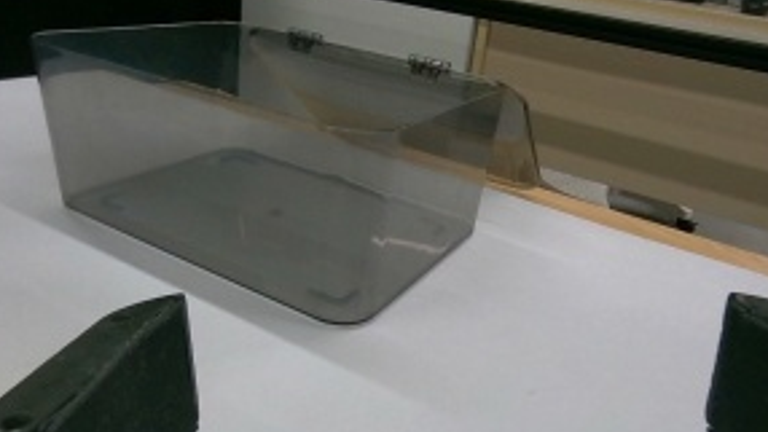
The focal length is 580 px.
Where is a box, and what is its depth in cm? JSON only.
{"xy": [283, 154], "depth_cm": 25.6}
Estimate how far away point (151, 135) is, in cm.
29.2
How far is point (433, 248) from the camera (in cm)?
33.8
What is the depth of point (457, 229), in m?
0.360
